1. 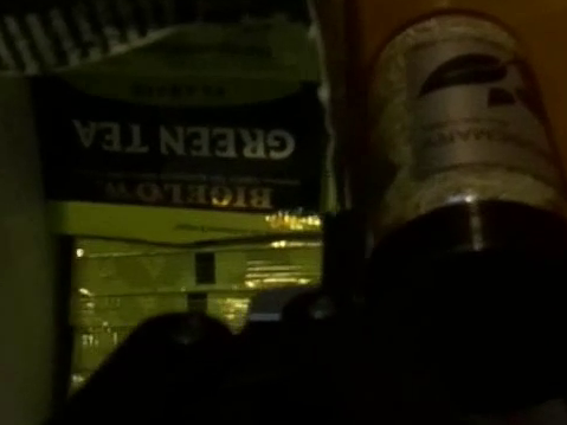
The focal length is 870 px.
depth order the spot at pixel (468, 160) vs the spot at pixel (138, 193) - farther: The spot at pixel (138, 193)
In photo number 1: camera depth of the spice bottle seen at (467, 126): 17.2 cm
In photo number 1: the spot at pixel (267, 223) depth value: 20.1 cm
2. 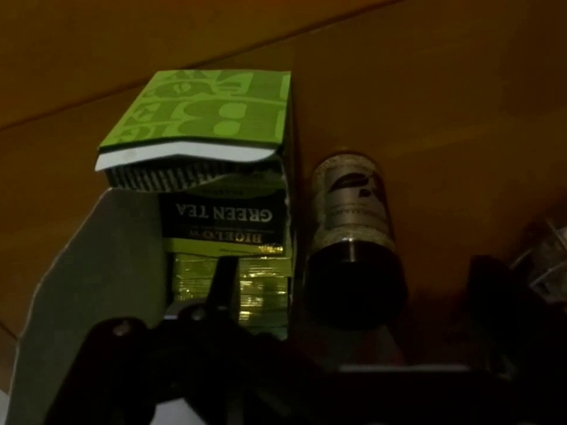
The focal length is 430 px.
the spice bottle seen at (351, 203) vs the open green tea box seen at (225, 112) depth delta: 4.2 cm
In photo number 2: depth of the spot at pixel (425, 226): 27.0 cm
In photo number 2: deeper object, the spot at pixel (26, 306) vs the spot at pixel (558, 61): The spot at pixel (26, 306)
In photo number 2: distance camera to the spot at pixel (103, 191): 26.8 cm
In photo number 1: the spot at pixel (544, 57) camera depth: 21.7 cm
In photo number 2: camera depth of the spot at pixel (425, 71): 21.2 cm
